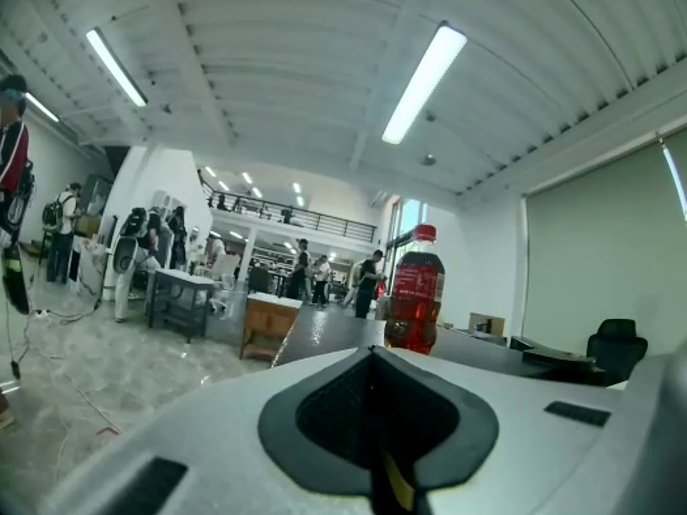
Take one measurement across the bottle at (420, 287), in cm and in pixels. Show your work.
True span ~ 5.6 cm
Edge pixels: (393, 283), (441, 291)
Apparent span = sqrt((441 - 393)**2 + (291 - 283)**2) = 49 px
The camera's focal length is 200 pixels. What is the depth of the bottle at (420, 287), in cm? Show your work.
Distance = focal length * true span / apparent span = 200 * 5.6 / 49 = 22.9 cm
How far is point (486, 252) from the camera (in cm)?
239.5
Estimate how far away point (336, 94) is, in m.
1.674
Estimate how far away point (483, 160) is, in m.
2.175
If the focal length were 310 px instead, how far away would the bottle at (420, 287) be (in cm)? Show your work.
Distance = focal length * true span / apparent span = 310 * 5.6 / 49 = 35.4 cm
